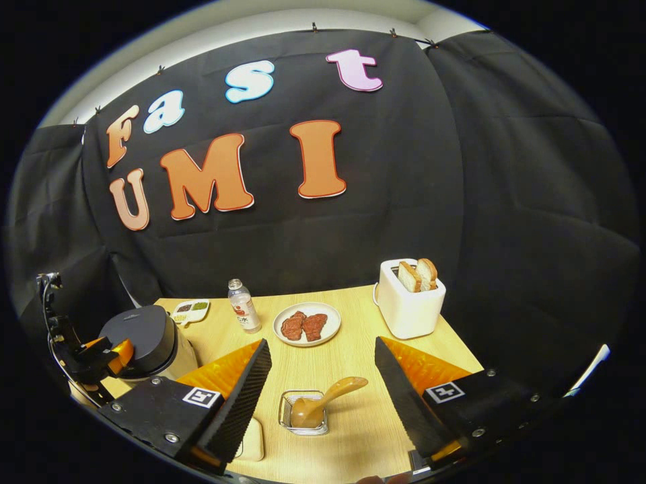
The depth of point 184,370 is 30.6 centimeters.
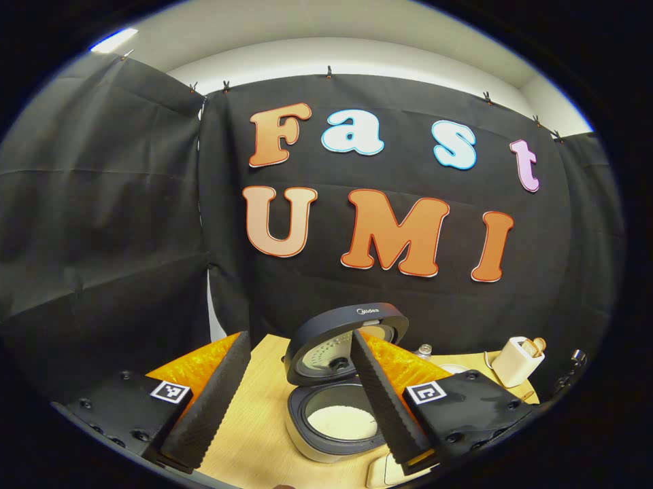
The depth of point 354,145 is 73.8 centimeters.
